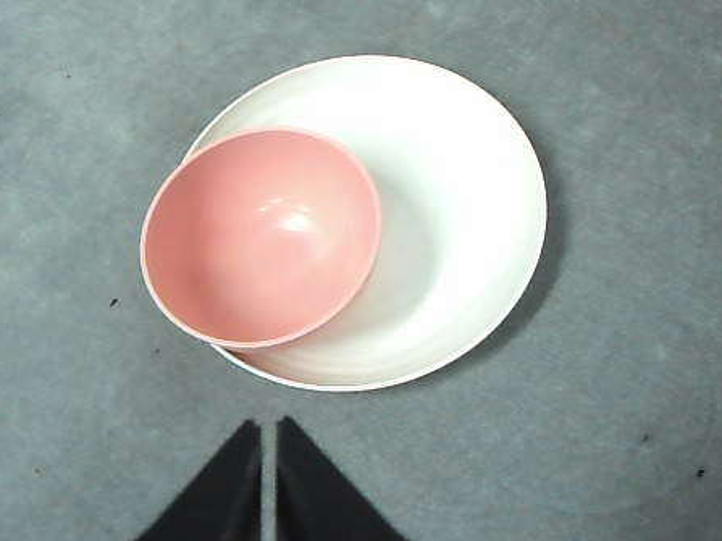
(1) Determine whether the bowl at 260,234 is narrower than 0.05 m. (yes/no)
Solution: No.
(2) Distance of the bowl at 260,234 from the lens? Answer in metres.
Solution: 0.406 m.
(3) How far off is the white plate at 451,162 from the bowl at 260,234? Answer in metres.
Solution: 0.112 m.
